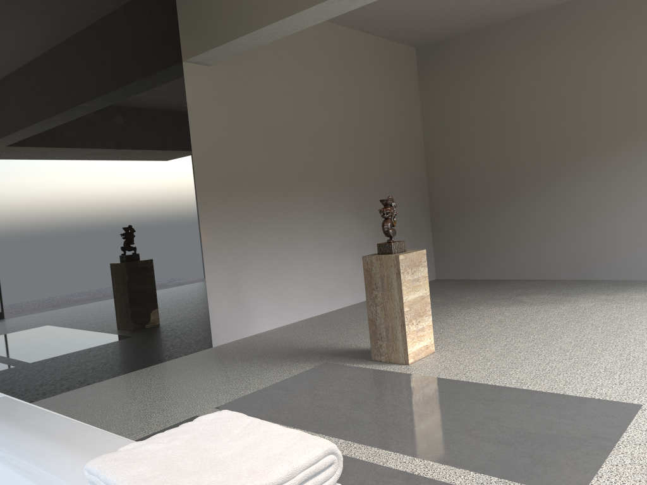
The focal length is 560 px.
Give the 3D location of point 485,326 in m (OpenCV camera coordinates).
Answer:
(1.26, 0.70, 4.37)

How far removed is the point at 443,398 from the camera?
2870 millimetres

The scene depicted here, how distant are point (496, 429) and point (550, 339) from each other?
161cm

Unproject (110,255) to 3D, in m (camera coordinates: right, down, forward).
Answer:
(-1.50, 0.13, 3.93)

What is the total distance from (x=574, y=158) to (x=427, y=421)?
14.8 ft

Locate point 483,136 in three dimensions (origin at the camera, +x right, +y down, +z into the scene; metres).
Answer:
(1.92, -1.21, 6.72)

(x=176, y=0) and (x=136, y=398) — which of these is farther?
(x=176, y=0)

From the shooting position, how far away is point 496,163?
21.8ft

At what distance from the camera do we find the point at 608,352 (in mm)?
3377

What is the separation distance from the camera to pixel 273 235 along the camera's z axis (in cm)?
514

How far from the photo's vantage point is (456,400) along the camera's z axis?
9.27 ft

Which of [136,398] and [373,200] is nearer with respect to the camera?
[136,398]

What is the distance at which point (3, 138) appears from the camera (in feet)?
11.3

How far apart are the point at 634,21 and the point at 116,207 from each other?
17.1ft

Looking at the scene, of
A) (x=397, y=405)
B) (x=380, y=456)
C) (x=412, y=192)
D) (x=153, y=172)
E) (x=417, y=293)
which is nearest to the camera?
(x=380, y=456)

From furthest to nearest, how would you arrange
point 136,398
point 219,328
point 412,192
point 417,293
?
point 412,192 → point 219,328 → point 417,293 → point 136,398

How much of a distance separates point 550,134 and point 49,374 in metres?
5.41

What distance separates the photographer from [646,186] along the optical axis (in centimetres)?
567

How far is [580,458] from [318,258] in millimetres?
3701

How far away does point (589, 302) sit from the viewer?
489 cm

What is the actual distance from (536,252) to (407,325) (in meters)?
3.52

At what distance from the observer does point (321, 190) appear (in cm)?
569

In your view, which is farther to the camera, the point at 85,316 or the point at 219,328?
the point at 219,328
